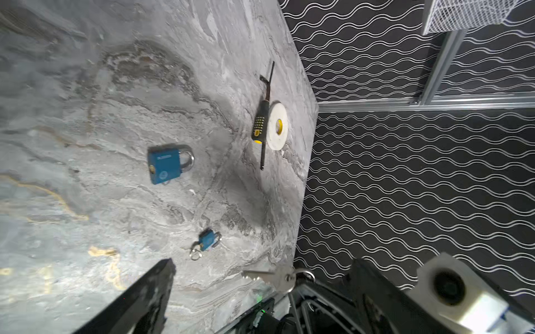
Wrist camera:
Input: Sweeping a ruler's edge top-to-bottom across the picture, which object does it meet first, the silver key @ (281, 279) or the blue padlock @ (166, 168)?
Output: The blue padlock.
Input: Which arrow key, left or right, moves a cursor on this image from the blue padlock toward the white disc?
Output: Right.
Input: If I pad the canvas so the blue padlock ends up centred, which side needs no padding, left or right?
Output: Right.
Input: Applying a synthetic depth-of-field filter focused right near the lens, which would lose more detail, the white disc or the blue padlock?
Output: The white disc.
Input: After exchanging the positions of the white disc and the blue padlock, would the camera see the blue padlock as the nearer of the two?
Output: No.
